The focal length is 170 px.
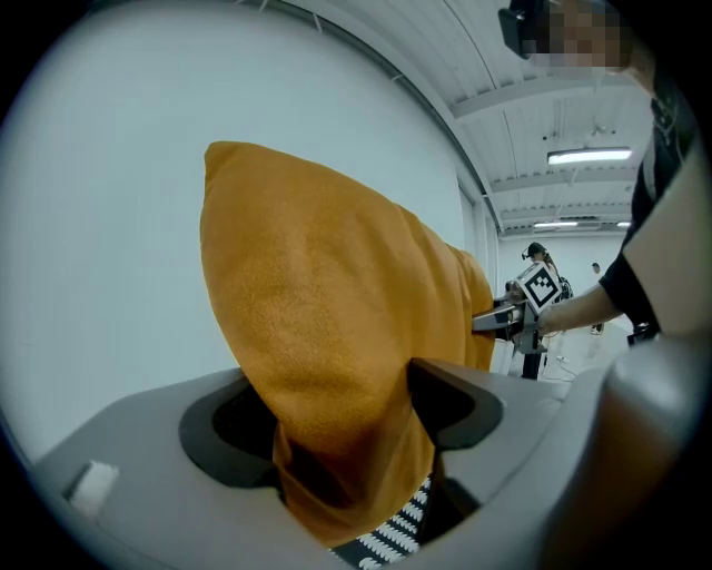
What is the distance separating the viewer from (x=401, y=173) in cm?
76.3

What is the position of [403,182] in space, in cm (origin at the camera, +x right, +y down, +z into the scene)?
(24.8, -52.5, 77.1)

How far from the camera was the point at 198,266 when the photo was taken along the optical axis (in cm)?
29.6

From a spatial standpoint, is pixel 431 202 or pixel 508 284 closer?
pixel 508 284

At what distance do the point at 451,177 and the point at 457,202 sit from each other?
24.0 centimetres

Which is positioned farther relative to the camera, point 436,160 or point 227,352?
point 436,160

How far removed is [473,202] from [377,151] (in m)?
2.869

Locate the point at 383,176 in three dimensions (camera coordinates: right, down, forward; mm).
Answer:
(127, -483, 675)

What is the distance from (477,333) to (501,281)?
5.355m

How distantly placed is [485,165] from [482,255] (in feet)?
4.873

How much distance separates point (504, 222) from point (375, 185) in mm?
5047

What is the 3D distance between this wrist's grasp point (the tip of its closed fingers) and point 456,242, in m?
1.483

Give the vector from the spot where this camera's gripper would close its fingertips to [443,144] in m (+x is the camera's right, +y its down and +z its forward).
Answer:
(0.868, -1.442, 1.159)

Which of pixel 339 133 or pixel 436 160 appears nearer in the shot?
pixel 339 133

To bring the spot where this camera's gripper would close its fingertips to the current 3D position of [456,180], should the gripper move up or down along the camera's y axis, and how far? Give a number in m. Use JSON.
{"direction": "up", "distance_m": 1.101}

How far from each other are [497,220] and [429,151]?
4.059 meters

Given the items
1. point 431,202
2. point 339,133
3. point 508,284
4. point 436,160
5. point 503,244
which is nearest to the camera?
point 508,284

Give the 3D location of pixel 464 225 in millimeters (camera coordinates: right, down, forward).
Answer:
(1557, -833, 2079)

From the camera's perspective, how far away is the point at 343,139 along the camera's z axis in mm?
534

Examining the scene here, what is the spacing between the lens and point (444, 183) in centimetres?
115.0

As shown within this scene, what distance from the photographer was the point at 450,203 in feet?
3.925

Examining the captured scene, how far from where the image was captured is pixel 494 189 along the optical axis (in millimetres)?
2241

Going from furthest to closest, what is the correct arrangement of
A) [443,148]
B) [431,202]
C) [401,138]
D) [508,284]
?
[443,148] > [431,202] > [401,138] > [508,284]

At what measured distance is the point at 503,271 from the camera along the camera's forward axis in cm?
391.3

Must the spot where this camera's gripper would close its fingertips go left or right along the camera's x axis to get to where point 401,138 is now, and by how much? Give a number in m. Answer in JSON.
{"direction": "right", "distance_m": 0.261}

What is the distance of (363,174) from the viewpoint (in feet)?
1.963

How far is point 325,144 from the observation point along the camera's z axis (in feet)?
1.599
